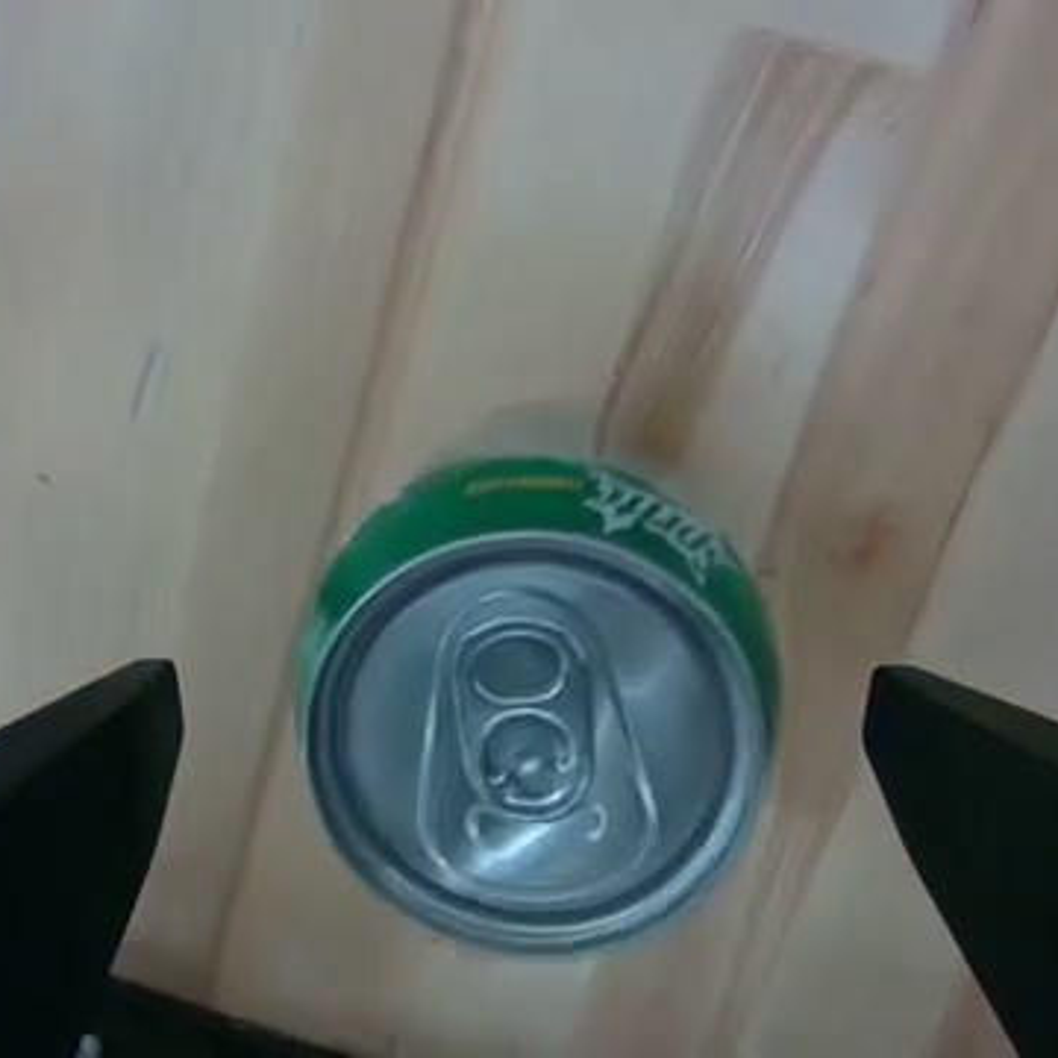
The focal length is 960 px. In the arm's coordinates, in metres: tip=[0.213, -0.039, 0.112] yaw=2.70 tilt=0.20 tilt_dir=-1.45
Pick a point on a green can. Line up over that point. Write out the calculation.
Green can: at (539, 692)
Where the gripper would land: (528, 703)
Offset right in the image ≈ 0.001 m
Offset up in the image ≈ 0.002 m
Image right, in the arm's axes = (cos(yaw), sin(yaw)) = (cos(2.70), sin(2.70)) = (-0.904, 0.427)
Image up, in the arm's axes = (-sin(yaw), cos(yaw)) = (-0.427, -0.904)
Move = offset right · image right + offset up · image up = 0.001 · (-0.904, 0.427) + 0.002 · (-0.427, -0.904) = (-0.002, -0.001) m
Target = tip + move = (0.213, -0.039) + (-0.002, -0.001) = (0.211, -0.040) m
Distance to move = √((-0.002)² + (-0.001)²) = 0.002 m
Lined up before moving (within 0.02 m)? 0.002 < 0.02, so yes
